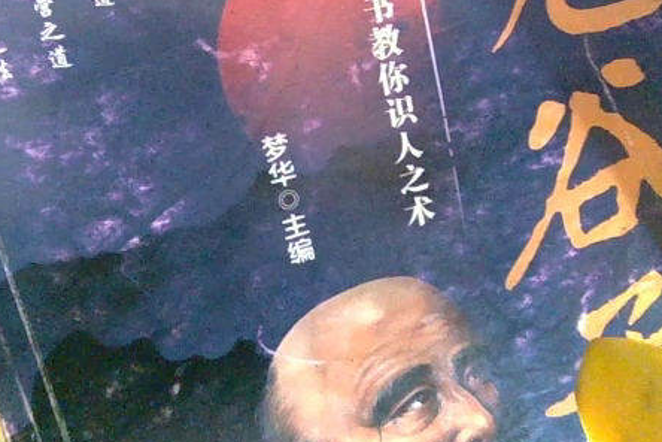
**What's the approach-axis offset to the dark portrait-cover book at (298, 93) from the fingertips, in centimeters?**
1.4 centimeters

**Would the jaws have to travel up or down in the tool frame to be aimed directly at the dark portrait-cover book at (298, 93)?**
up

